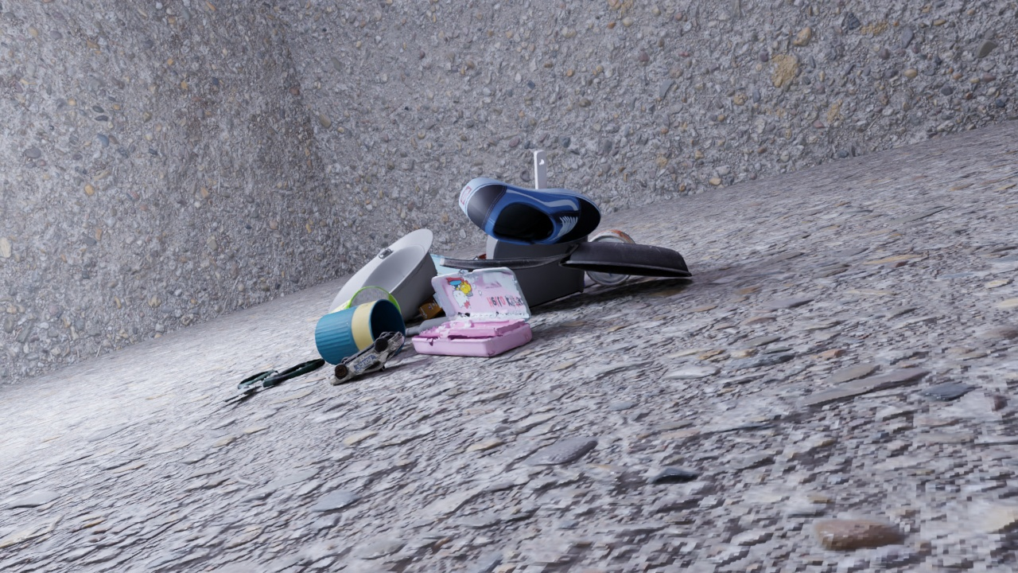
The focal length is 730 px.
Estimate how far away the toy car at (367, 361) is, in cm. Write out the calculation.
Opposite edges: (332, 385), (404, 336)
Real span across the line of sight: about 11.5 cm
Span in the image = sqrt((404 - 332)^2 + (385 - 336)^2) = 87 px
Distance = focal length * real span / span in the image = 730 * 11.5 / 87 = 96.5 cm
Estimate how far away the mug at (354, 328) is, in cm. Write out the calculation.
Opposite edges: (316, 346), (398, 309)
Real span across the line of sight: about 13.3 cm
Span in the image = sqrt((398 - 316)^2 + (346 - 309)^2) = 90 px
Distance = focal length * real span / span in the image = 730 * 13.3 / 90 = 107.9 cm
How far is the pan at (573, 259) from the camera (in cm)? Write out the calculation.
Opposite edges: (443, 258), (688, 268)
Real span across the line of sight: about 33.8 cm
Span in the image = sqrt((688 - 443)^2 + (268 - 258)^2) = 245 px
Distance = focal length * real span / span in the image = 730 * 33.8 / 245 = 100.7 cm
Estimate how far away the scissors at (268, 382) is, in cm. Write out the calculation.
Opposite edges: (223, 401), (323, 359)
Real span across the line of sight: about 15.8 cm
Span in the image = sqrt((323 - 223)^2 + (401 - 359)^2) = 108 px
Distance = focal length * real span / span in the image = 730 * 15.8 / 108 = 106.8 cm
